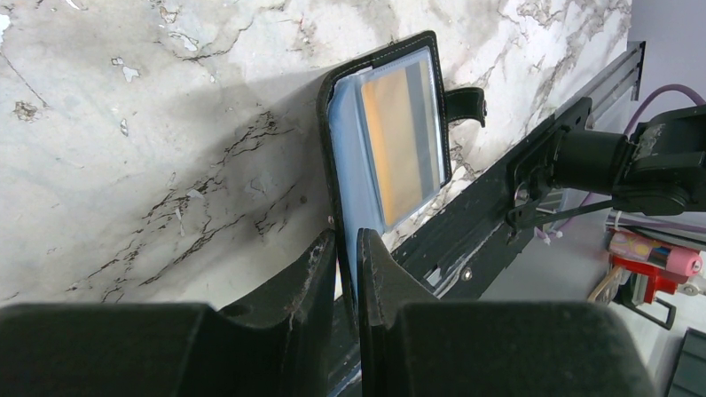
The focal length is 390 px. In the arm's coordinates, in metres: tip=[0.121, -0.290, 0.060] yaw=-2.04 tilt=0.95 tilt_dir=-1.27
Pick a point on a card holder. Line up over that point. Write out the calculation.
Card holder: at (396, 139)
Spot straight below the gripper: (278, 208)
Offset right in the picture ≈ 0.064 m
Offset up in the picture ≈ 0.028 m
Picture right, in the arm's axes = (cos(yaw), sin(yaw)) = (cos(-2.04), sin(-2.04)) = (-0.452, -0.892)
Picture up, in the arm's axes = (-sin(yaw), cos(yaw)) = (0.892, -0.452)
Move = offset right × picture right + offset up × picture up = 0.064 × (-0.452, -0.892) + 0.028 × (0.892, -0.452) = (-0.004, -0.070) m
Target = tip + move = (0.121, -0.290) + (-0.004, -0.070) = (0.117, -0.360) m
Length of the move = √((-0.004)² + (-0.070)²) = 0.070 m
Lined up before the move (within 0.02 m)? 0.070 ≥ 0.02, so no
